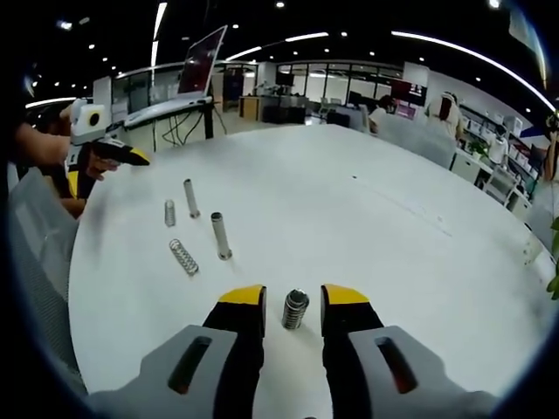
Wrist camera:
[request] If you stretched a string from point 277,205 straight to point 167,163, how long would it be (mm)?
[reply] Approx. 345 millimetres.
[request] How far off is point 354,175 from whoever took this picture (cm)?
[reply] Approx. 41.4 centimetres.
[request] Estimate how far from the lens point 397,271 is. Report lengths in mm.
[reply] Approx. 190 millimetres.
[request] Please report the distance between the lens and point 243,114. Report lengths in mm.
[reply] Approx. 4725 millimetres.
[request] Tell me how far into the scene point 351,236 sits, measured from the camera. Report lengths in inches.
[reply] Approx. 9.4 inches.
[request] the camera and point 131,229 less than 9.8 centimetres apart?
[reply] No.
